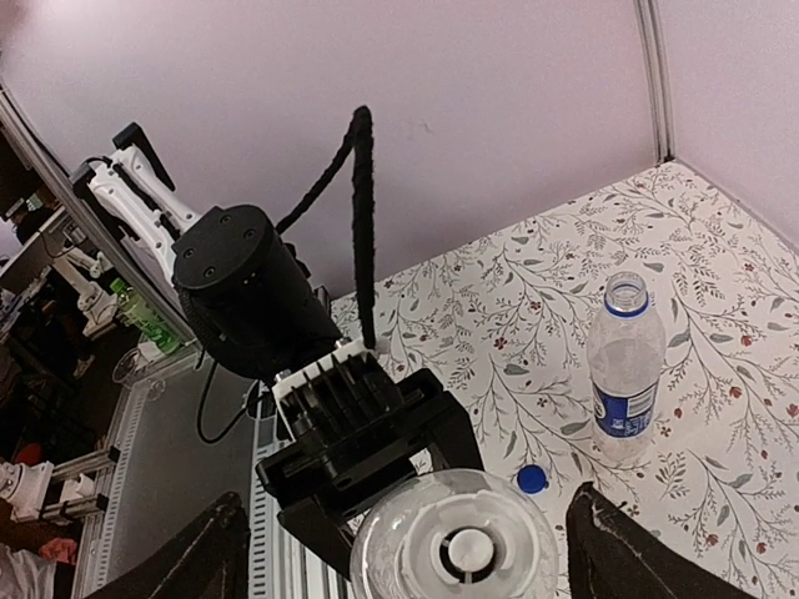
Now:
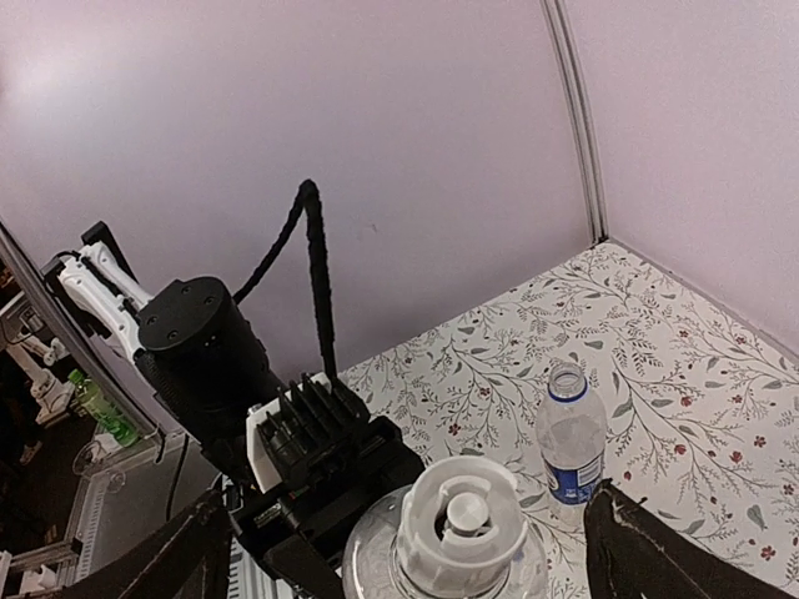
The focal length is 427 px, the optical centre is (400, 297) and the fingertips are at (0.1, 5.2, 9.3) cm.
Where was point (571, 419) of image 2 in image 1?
[625, 341]
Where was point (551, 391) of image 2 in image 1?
[608, 303]
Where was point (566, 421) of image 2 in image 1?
[620, 342]
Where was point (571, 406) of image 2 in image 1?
[628, 322]
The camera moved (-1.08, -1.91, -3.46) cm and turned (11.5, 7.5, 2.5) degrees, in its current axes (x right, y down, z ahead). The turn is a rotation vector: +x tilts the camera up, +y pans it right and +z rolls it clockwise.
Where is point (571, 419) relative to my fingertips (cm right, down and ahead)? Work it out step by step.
Same point in image 1: (625, 341)
Lens distortion: too large to triangulate
Depth: about 30.0 cm
Right of the camera: about 13.0 cm
Down from the camera: about 9.4 cm
From the fingertips = (right, down, depth) - fingertips = (13.0, 9.4, 30.0) - (0.1, 5.2, 9.3) = (12.9, 4.2, 20.7) cm
If I closed now, would that point be between the fingertips? no
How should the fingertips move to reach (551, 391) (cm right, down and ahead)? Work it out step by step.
Same point in image 1: (608, 303)
Lens distortion: too large to triangulate
Depth: about 29.9 cm
Right of the camera: about 11.2 cm
Down from the camera: about 7.0 cm
From the fingertips = (right, down, depth) - fingertips = (11.2, 7.0, 29.9) - (0.1, 5.2, 9.3) = (11.1, 1.8, 20.6) cm
If I closed now, would that point be between the fingertips? no
